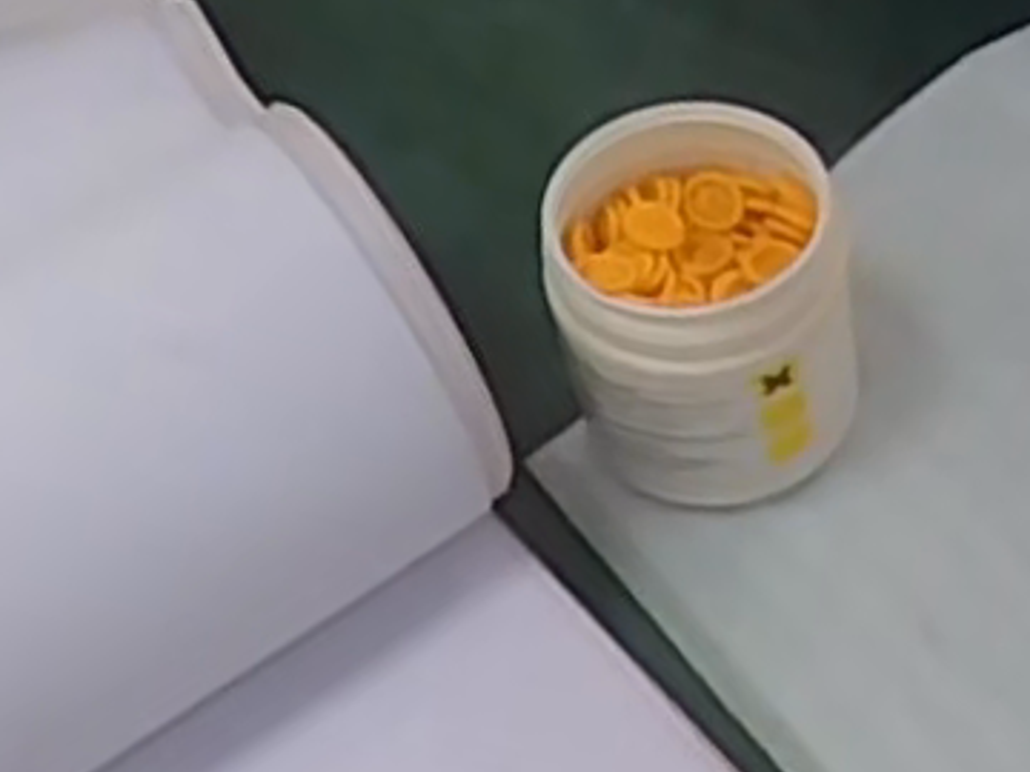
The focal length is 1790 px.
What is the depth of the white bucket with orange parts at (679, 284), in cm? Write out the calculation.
Edge pixels: (697, 102), (697, 510)
Actual size ≈ 13.4 cm
Apparent size = 510 − 102 = 408 px
Depth = focal length × actual size / apparent size = 1790 × 13.4 / 408 = 58.8 cm
